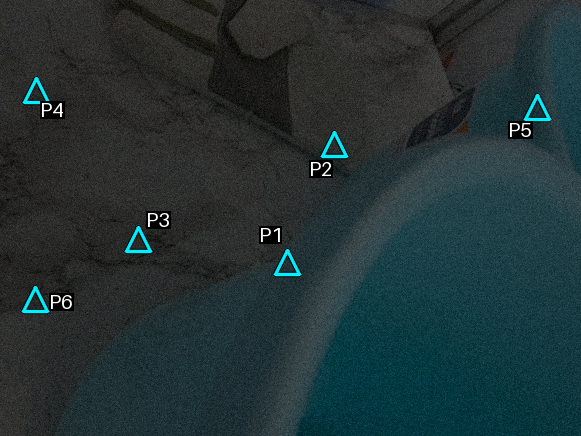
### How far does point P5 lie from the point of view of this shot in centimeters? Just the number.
26.2

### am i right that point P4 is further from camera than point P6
yes

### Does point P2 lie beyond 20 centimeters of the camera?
yes

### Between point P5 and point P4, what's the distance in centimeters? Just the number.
26.6

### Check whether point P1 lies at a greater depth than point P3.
no

